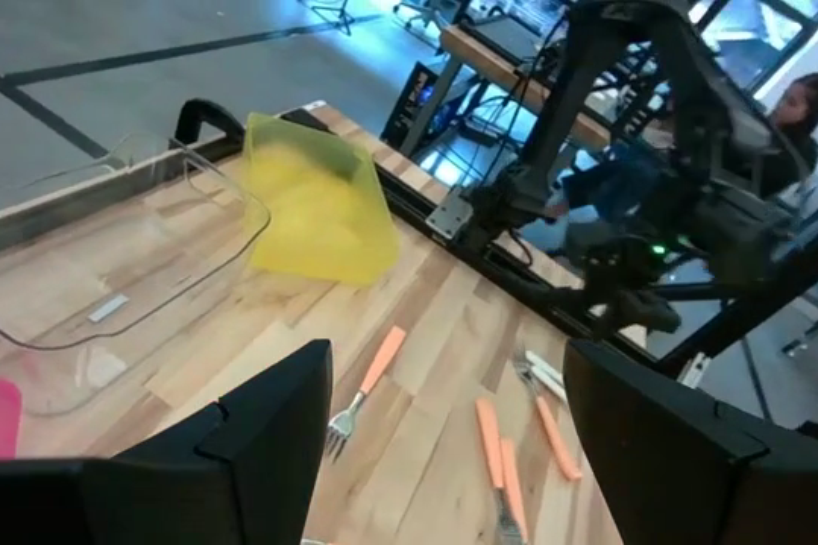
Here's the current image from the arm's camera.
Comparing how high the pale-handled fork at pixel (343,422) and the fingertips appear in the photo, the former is lower.
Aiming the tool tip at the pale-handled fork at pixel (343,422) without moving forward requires 2.8 inches to the left and 9.7 inches down.
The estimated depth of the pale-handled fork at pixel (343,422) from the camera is 19.2 inches.
